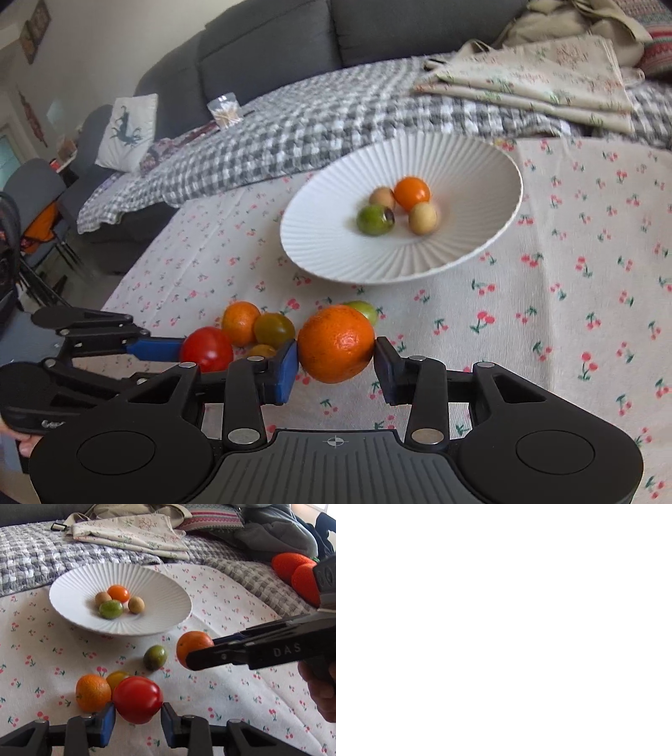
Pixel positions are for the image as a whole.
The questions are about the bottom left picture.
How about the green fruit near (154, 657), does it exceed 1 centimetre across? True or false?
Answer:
true
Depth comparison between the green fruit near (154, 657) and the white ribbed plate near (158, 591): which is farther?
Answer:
the white ribbed plate
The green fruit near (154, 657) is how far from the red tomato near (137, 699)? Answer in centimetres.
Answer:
about 11.0 centimetres
